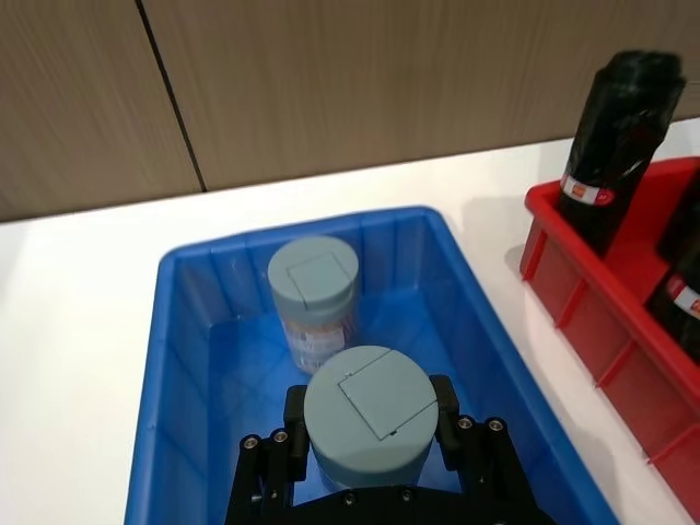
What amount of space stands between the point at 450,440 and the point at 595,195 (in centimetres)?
17.6

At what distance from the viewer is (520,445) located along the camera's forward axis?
196 mm

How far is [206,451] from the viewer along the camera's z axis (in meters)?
0.237

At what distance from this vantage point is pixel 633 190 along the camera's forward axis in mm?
250

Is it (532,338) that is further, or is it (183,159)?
(183,159)

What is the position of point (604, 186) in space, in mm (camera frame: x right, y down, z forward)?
(145, -40, 245)

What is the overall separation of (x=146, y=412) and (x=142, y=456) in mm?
19

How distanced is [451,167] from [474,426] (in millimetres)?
332

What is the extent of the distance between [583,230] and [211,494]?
265 millimetres

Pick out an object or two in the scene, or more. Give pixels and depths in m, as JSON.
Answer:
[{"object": "blue box", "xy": [179, 329], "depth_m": 0.237}]

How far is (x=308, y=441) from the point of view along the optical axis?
16.2 centimetres

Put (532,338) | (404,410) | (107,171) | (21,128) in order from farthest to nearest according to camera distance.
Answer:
1. (107,171)
2. (21,128)
3. (532,338)
4. (404,410)

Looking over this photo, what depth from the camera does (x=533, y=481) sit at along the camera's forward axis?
18.8cm

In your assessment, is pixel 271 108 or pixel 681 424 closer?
pixel 681 424

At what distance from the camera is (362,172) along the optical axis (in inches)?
17.64

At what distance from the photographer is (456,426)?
15.9 centimetres

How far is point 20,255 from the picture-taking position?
1.228ft

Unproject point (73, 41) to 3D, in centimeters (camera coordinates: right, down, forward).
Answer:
(-21.1, -16.3, 32.3)
